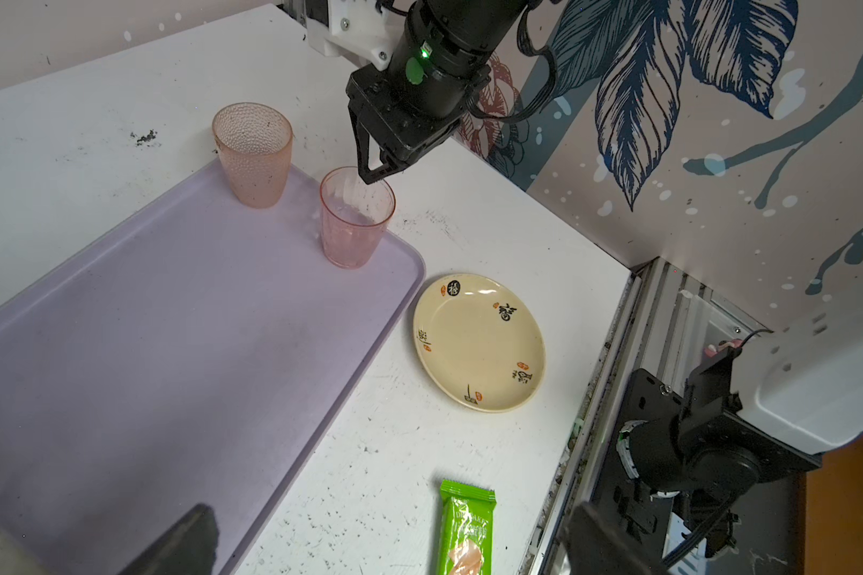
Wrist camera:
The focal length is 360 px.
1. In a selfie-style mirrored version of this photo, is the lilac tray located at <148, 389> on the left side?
No.
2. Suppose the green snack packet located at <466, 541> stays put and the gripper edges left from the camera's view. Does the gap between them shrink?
No.
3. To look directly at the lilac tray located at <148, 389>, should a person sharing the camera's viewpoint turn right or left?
Left.
